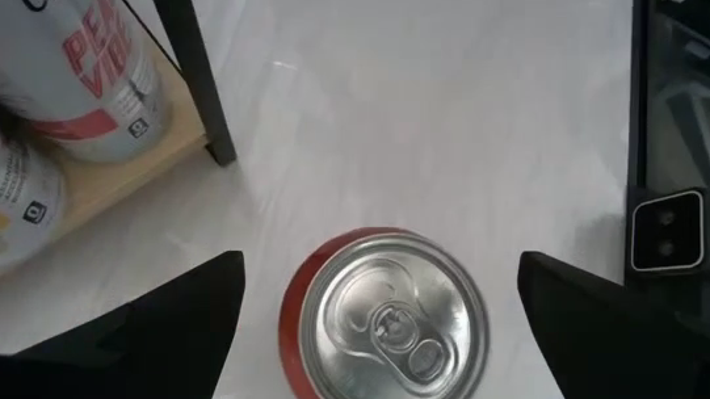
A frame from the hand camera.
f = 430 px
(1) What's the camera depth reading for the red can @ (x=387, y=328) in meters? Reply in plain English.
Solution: Looking through the camera, the red can @ (x=387, y=328) is about 0.113 m away.
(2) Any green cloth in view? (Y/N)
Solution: N
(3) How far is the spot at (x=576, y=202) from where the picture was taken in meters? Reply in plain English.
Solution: The spot at (x=576, y=202) is at a depth of 0.278 m.
